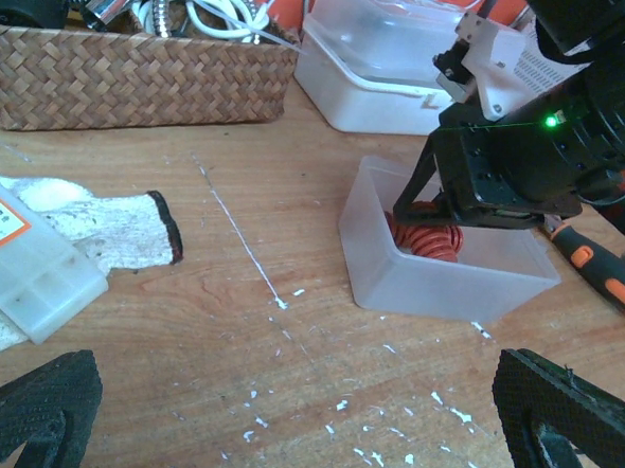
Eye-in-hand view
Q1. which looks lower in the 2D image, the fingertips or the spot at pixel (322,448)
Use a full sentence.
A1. In the 2D image, the spot at pixel (322,448) appears lower than the fingertips.

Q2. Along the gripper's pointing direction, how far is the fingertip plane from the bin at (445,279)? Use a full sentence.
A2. In the gripper's forward direction, the gap from the tips to the bin at (445,279) measures 17.1 cm.

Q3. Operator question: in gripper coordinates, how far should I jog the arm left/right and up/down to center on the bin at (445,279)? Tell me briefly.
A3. Move the gripper 10.3 cm right and 8.5 cm down.

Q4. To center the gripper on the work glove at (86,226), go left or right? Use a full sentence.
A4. Measured against the claw, the work glove at (86,226) lies left.

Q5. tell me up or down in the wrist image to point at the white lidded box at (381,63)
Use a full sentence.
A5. Going by the hand-eye camera, the hand must shift toward the white lidded box at (381,63) up.

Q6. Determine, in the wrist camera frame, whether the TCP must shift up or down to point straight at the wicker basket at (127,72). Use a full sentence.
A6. In this camera frame, the fingers aim at the wicker basket at (127,72) once they move up.

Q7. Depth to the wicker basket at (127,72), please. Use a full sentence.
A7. From the lens, the wicker basket at (127,72) is about 32.8 cm away.

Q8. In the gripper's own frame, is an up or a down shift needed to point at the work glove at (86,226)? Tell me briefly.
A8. Go down.

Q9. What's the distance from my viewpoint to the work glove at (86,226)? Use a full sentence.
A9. The camera sees the work glove at (86,226) at a depth of 27.1 cm.

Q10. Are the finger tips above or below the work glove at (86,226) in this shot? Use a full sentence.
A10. In the shot, the finger tips are below the work glove at (86,226).

